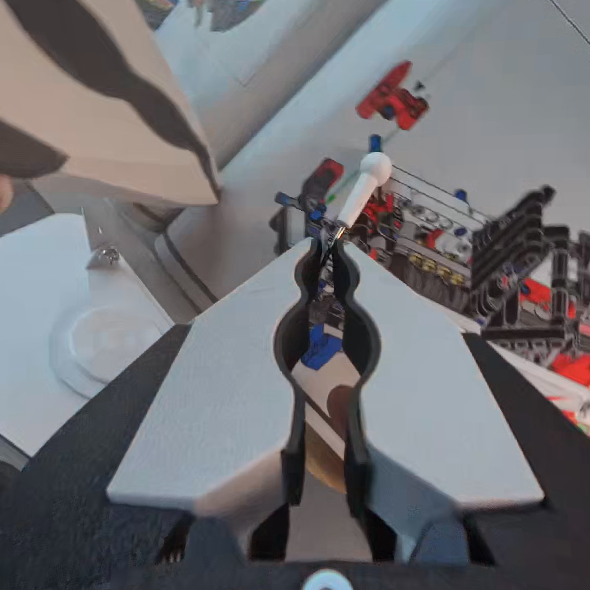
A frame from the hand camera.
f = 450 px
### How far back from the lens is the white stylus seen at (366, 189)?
0.15 meters

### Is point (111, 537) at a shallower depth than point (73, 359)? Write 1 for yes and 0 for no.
1

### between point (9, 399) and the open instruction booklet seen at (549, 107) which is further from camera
point (9, 399)

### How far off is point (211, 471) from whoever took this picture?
0.07 meters

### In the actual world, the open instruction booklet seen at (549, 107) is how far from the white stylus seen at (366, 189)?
0.07 meters

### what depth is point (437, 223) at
0.15 meters

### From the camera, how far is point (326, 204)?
0.15 meters

